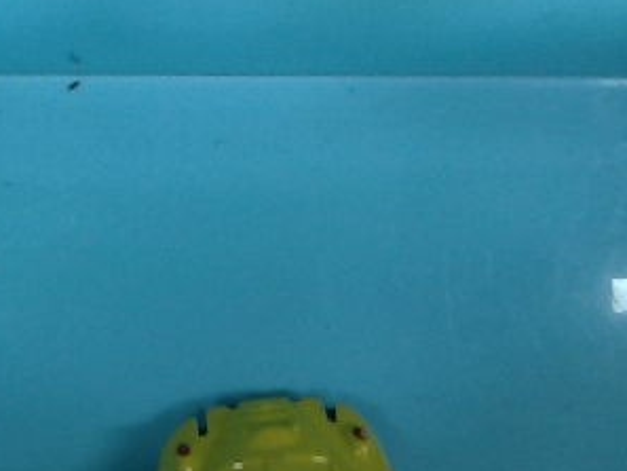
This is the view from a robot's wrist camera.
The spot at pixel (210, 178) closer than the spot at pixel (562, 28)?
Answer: No
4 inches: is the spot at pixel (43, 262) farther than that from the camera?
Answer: Yes
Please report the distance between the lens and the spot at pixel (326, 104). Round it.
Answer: 8 inches
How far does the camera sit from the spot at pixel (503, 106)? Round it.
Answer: 8 inches
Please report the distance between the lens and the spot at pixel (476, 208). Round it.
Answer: 8 inches
